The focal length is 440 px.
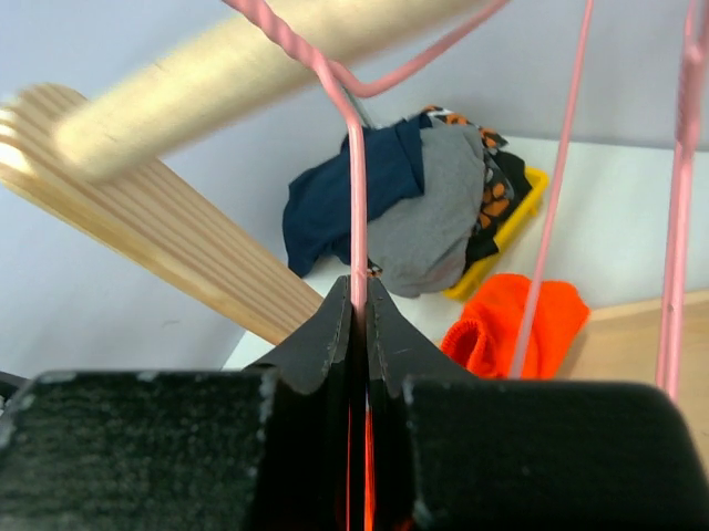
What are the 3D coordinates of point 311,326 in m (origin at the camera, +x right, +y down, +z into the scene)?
(-0.012, 0.015, 0.100)

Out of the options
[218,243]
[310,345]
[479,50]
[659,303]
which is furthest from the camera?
[479,50]

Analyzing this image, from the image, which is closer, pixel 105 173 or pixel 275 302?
pixel 105 173

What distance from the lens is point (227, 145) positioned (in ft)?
2.594

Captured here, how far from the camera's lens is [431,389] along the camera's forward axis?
3.8cm

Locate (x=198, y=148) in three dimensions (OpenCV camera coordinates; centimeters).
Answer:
(-29.3, -19.9, 75.0)

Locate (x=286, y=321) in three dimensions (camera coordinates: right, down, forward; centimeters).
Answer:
(-4.5, 3.5, 24.7)

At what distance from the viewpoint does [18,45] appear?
54.0 cm

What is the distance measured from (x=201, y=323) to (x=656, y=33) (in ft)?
2.738

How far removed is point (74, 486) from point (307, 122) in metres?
0.948

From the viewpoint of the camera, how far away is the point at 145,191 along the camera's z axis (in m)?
0.181

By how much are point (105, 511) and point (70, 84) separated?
28.71 inches

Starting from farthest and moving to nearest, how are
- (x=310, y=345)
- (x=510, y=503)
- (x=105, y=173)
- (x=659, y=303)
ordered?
(x=659, y=303) > (x=105, y=173) > (x=310, y=345) > (x=510, y=503)

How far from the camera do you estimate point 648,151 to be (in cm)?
68.2

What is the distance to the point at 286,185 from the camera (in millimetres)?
911

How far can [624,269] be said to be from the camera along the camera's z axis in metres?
0.615

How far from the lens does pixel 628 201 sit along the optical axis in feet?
2.164

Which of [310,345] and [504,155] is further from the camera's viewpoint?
[504,155]

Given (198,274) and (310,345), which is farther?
(198,274)

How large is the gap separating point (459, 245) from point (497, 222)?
10.9 cm

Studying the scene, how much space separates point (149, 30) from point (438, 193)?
0.513 meters

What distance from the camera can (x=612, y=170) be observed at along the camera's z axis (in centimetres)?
69.9

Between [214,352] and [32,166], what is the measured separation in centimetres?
75.1
